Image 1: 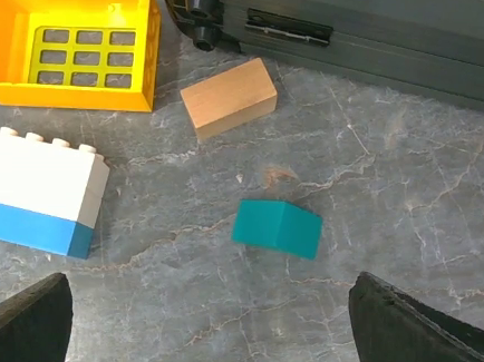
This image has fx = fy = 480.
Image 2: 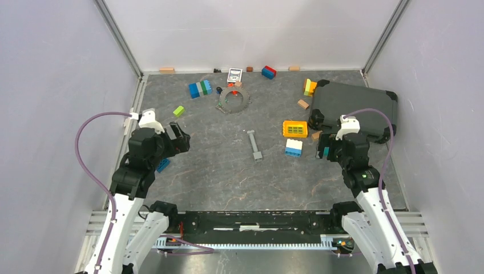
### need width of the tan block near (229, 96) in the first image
3.1 centimeters

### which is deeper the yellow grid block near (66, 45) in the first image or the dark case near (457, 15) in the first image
the yellow grid block

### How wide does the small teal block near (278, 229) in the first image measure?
2.7 centimeters

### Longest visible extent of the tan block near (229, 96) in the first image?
5.0 centimeters

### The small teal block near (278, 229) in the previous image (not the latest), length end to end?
5.0 centimeters

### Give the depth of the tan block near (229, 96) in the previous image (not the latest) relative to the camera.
27.0 centimeters

